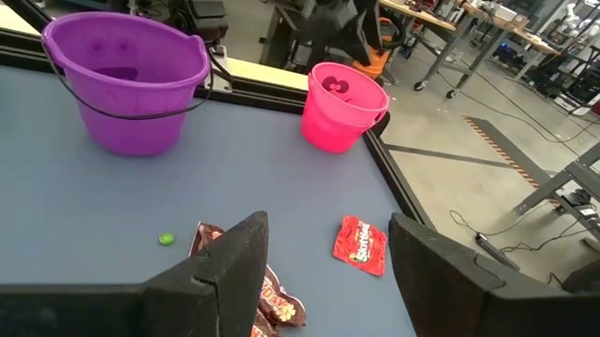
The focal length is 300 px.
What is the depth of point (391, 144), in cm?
242.6
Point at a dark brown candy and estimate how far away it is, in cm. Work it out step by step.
Location: (282, 307)
Opposite edges: (264, 313), (286, 293)
Size in pixels = √((286 − 264)² + (313 − 293)²) = 30 px
Physical size ≈ 3.0 cm
Distance from the camera = focal length × physical size / size in pixels = 300 × 3.0 / 30 = 30.0 cm
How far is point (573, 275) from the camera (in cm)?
185.8
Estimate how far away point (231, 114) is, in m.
0.542
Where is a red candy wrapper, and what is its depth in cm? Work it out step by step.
Location: (359, 248)
Opposite edges: (337, 235), (384, 253)
Size in pixels = √((384 − 337)² + (253 − 235)²) = 50 px
Physical size ≈ 7.3 cm
Distance from the camera = focal length × physical size / size in pixels = 300 × 7.3 / 50 = 43.8 cm
